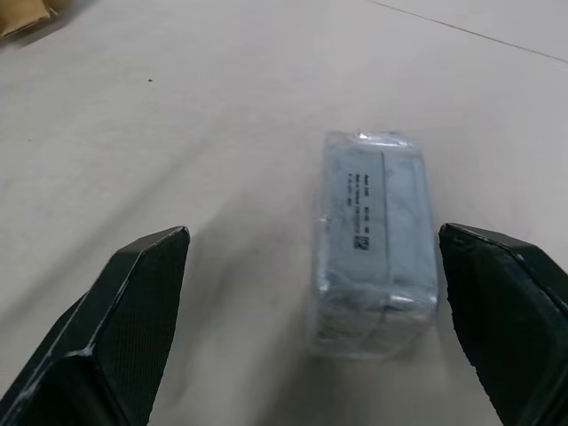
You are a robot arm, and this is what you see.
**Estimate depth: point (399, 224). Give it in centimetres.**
8.5 cm

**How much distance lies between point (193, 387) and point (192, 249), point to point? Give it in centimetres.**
4.0 cm

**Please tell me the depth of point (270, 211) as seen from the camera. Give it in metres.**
0.118 m

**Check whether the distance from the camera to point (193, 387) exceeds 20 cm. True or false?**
false

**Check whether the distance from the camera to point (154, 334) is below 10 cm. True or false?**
true

